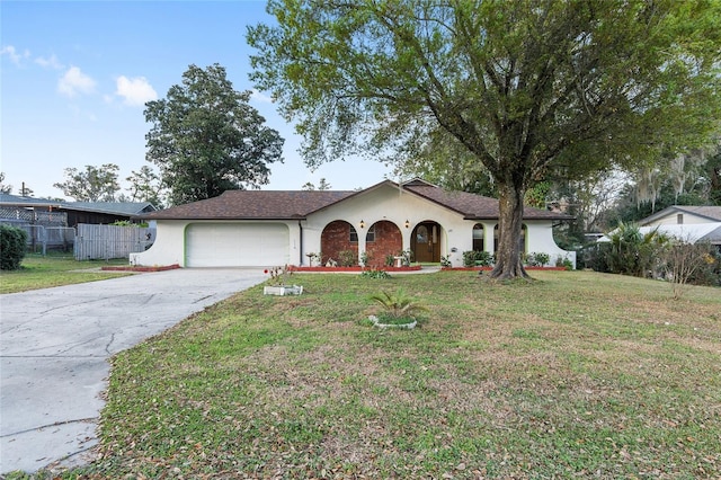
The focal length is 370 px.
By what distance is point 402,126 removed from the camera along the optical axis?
11.8 m

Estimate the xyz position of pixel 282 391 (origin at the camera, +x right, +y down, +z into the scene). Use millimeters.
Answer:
(-745, 1442, 3520)

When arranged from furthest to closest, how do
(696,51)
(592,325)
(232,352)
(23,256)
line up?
(23,256)
(696,51)
(592,325)
(232,352)

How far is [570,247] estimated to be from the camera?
20.2 meters

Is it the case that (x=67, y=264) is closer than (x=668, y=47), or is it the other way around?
(x=668, y=47)

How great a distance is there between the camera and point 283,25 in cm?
895

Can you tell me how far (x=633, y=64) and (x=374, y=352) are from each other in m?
8.48

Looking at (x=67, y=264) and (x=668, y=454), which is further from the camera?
(x=67, y=264)

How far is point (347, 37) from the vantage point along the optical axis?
8.70 meters

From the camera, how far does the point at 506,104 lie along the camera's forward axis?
9.42 metres

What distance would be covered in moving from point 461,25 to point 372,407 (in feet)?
28.0

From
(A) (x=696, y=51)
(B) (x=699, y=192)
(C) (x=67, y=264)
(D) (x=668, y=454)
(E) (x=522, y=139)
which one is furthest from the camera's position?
(B) (x=699, y=192)

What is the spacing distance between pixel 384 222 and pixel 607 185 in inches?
971

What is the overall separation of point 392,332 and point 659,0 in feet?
29.1

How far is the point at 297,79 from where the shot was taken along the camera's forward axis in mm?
9086

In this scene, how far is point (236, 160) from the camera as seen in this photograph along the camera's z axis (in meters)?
28.9

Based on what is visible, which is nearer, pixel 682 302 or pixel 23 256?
pixel 682 302

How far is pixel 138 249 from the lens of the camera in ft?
74.6

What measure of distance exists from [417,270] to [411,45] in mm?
9254

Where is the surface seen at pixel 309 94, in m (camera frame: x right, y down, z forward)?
(-1.34, -3.80, 9.63)

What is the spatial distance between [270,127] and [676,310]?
2828 centimetres

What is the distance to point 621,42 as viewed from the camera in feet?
26.6

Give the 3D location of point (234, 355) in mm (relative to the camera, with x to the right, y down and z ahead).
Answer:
(-1546, 1421, 4551)
